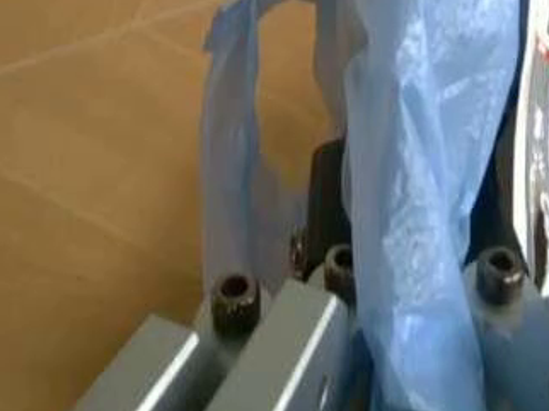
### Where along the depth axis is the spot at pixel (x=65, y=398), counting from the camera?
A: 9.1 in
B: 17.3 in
B

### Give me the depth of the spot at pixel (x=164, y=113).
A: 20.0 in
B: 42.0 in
A

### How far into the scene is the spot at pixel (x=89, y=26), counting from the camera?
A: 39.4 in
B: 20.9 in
B

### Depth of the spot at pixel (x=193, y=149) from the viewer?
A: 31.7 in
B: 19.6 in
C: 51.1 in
B

